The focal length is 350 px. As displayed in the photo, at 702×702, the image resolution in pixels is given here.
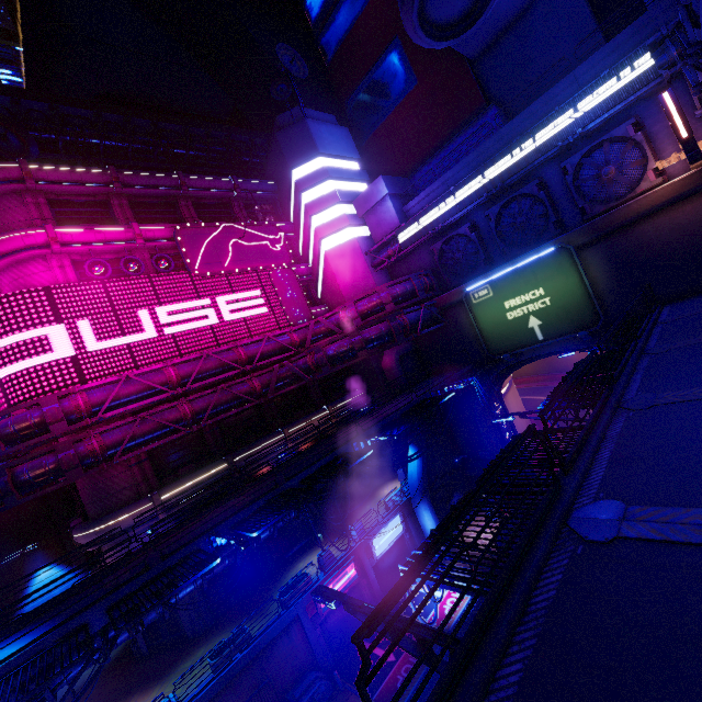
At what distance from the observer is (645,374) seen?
412 inches

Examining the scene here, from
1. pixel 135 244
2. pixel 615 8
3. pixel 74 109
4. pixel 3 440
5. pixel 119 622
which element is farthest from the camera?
pixel 74 109

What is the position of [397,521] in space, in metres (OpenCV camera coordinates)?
(3.56, 13.03, 26.81)

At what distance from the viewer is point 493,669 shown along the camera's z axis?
3838 millimetres

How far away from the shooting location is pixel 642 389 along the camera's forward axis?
31.1ft

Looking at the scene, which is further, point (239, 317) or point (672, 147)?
point (239, 317)

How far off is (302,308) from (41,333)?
1852 centimetres

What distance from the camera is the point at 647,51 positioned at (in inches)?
696

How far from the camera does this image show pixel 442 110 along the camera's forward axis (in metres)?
33.3

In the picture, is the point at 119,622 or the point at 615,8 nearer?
the point at 119,622

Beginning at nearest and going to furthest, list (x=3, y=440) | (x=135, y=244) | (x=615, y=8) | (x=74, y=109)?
(x=3, y=440)
(x=135, y=244)
(x=615, y=8)
(x=74, y=109)

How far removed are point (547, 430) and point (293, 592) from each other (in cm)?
2090

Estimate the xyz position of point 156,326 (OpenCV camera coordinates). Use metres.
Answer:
(-13.57, -1.72, 24.47)

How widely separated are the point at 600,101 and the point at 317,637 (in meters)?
34.7

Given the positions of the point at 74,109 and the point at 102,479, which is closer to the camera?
the point at 102,479

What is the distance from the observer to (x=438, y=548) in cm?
406

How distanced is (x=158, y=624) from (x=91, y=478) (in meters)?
10.3

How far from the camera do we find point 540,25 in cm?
2750

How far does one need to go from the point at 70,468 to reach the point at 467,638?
2154 cm

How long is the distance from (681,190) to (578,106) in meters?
7.38

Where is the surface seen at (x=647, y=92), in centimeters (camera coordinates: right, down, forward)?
(1594, -1388, 1886)

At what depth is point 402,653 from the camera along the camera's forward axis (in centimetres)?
2044

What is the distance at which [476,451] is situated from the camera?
1190 inches
